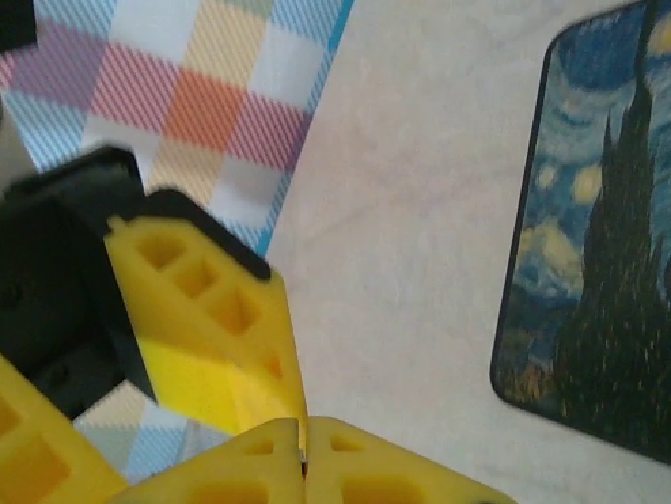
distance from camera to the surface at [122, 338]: 14.2 cm
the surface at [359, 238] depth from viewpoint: 52.4 cm
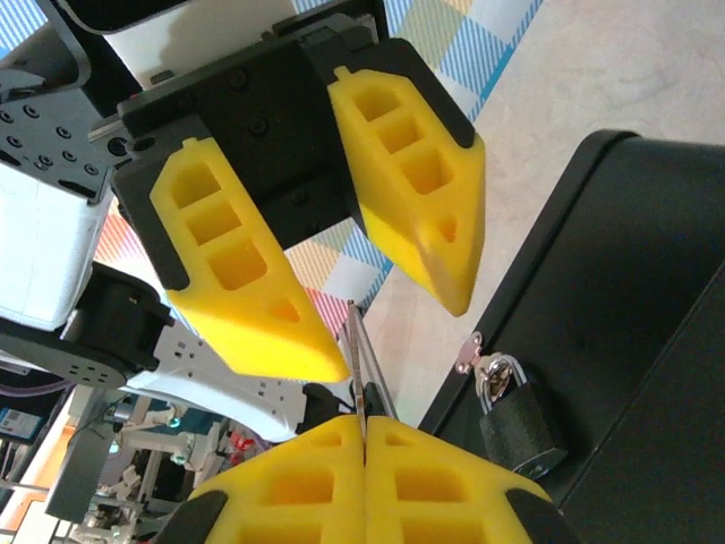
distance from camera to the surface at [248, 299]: 9.3 cm
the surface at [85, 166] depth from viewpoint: 21.5 cm
